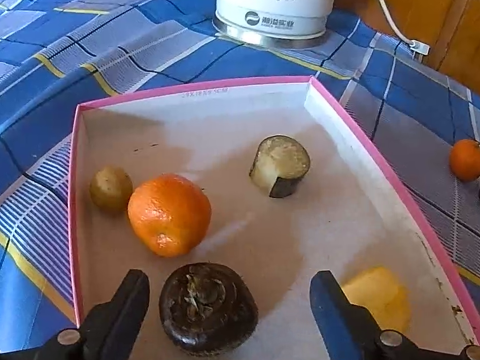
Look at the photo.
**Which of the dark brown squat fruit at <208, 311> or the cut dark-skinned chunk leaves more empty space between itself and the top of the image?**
the dark brown squat fruit

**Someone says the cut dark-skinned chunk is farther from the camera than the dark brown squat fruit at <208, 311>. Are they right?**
yes

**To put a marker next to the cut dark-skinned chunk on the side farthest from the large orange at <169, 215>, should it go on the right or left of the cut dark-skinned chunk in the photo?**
right

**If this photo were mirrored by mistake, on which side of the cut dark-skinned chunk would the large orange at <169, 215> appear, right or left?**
right

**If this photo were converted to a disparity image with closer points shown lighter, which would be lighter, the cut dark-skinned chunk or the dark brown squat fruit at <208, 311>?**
the dark brown squat fruit

